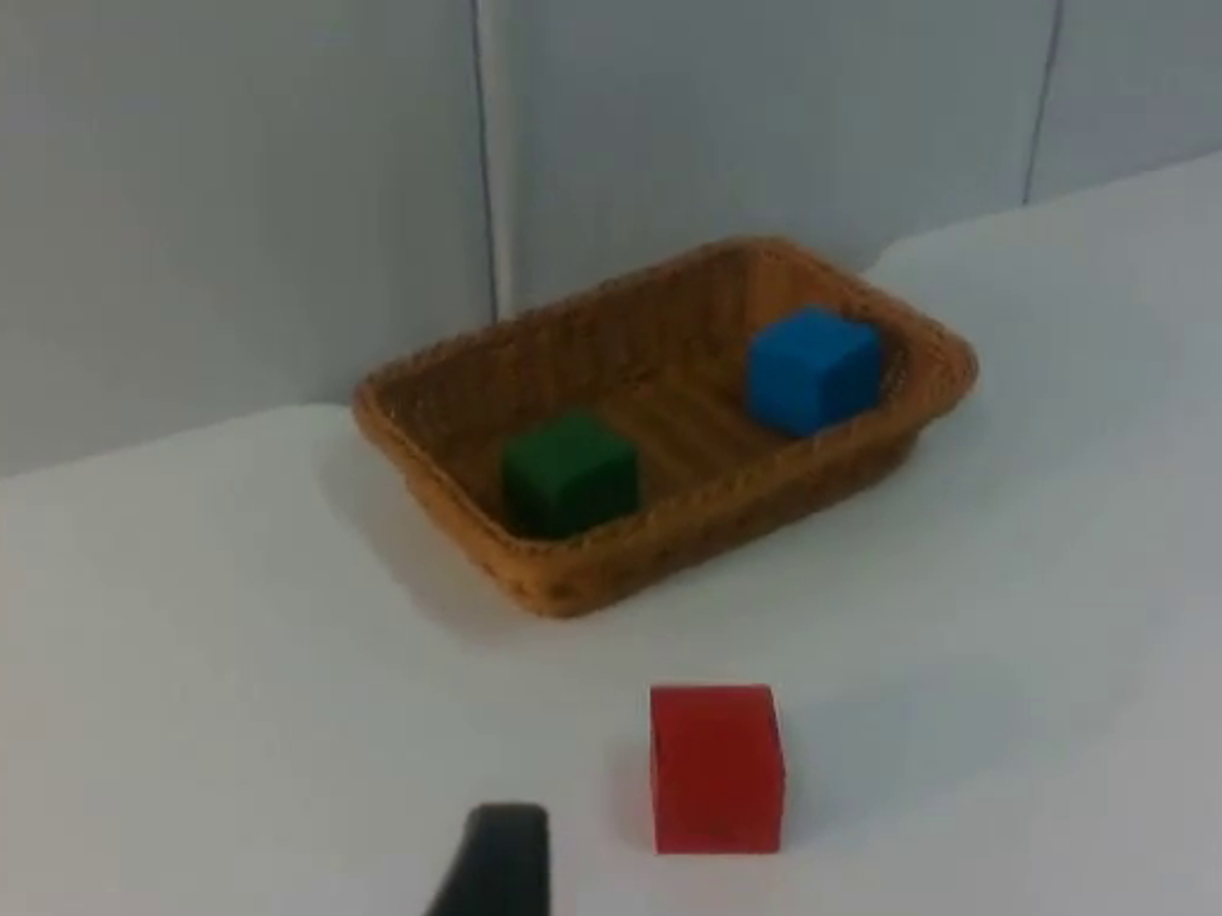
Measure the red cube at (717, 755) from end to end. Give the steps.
True size ≈ 6.5 cm
Endpoints: (717, 687), (717, 853)
Size in pixels = 853 - 687 = 166 px
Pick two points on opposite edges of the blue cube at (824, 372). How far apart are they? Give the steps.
True size ≈ 7.0 cm
Endpoints: (748, 372), (881, 372)
Size in pixels = 881 - 748 = 133 px
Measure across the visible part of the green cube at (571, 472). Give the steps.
True size ≈ 6.8 cm
Endpoints: (506, 498), (635, 449)
Size in pixels = sqrt((635 - 506)^2 + (498 - 449)^2) = 138 px
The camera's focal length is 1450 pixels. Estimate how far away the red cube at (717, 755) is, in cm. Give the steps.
Depth = focal length * true size / size in pixels = 1450 * 6.5 / 166 = 56.8 cm
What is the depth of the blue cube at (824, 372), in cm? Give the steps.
Depth = focal length * true size / size in pixels = 1450 * 7.0 / 133 = 76.3 cm
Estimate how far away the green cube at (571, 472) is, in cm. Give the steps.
Depth = focal length * true size / size in pixels = 1450 * 6.8 / 138 = 71.4 cm
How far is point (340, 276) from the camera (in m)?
0.828
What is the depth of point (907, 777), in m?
0.615
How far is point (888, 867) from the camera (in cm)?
57.8
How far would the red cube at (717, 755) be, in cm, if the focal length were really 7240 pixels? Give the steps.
Depth = focal length * true size / size in pixels = 7240 * 6.5 / 166 = 283.5 cm
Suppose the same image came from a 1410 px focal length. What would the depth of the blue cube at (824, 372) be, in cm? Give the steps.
Depth = focal length * true size / size in pixels = 1410 * 7.0 / 133 = 74.2 cm
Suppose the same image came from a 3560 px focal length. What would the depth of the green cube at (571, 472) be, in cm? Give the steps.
Depth = focal length * true size / size in pixels = 3560 * 6.8 / 138 = 175.4 cm
